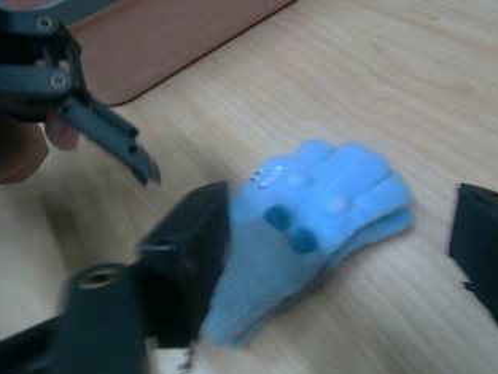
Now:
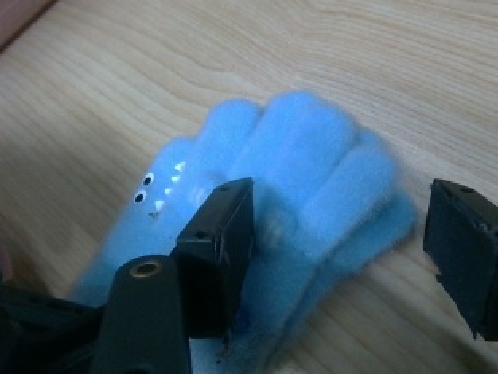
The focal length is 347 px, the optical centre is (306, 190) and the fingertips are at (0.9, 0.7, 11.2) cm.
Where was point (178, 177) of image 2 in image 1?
[277, 173]
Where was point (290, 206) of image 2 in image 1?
[347, 196]
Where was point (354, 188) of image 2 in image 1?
[385, 197]
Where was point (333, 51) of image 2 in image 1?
[380, 121]
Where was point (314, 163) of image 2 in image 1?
[360, 178]
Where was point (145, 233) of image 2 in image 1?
[253, 195]
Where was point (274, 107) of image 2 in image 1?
[341, 149]
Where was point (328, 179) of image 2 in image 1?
[370, 189]
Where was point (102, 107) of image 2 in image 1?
[227, 127]
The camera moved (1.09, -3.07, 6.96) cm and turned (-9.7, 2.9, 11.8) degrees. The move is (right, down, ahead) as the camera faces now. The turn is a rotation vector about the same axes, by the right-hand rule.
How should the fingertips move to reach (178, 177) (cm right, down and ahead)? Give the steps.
In image 1: (277, 173)
Lens distortion: small
With the camera's turn undone = (277, 173) rotated by (9.7, -2.9, -11.8) degrees = (249, 122)
Shift in x = 249 - 178 = 71 px
Pixels from centre = 249 - 306 = -57 px
Depth = (focal length · move right - pixels from centre · move ahead) / shift = (347 · 1.09 - (-57) · 6.96) / 71 = (378.23 - (-396.72)) / 71 = 774.95 / 71 = 10.9 cm
Right of the camera = (x - centre x) · depth / focal length = (178 - 306) · 10.9 / 347 = -4.0 cm
Down from the camera = (y - centre y) · depth / focal length = (177 - 190) · 10.9 / 347 = -0.4 cm
Offset = (right, down, depth) - fingertips = (-4.0, -0.4, 10.9) - (0.9, 0.7, 11.2) = (-4.9, -1.1, -0.3) cm
Between the fingers? maybe
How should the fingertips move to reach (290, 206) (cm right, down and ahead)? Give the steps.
In image 1: (347, 196)
Lens distortion: small
With the camera's turn undone = (347, 196) rotated by (9.7, -2.9, -11.8) degrees = (324, 131)
Shift in y = 131 - 206 = -75 px
Pixels from centre = 131 - 190 = -59 px
Depth = (focal length · move down - pixels from centre · move ahead) / shift = (347 · (-3.07) - (-59) · 6.96) / (-75) = (-1065.29 - (-410.64)) / (-75) = -654.65 / (-75) = 8.7 cm
Right of the camera = (x - centre x) · depth / focal length = (290 - 306) · 8.7 / 347 = -0.4 cm
Down from the camera = (y - centre y) · depth / focal length = (206 - 190) · 8.7 / 347 = 0.4 cm
Offset = (right, down, depth) - fingertips = (-0.4, 0.4, 8.7) - (0.9, 0.7, 11.2) = (-1.3, -0.3, -2.5) cm
Between the fingers? yes
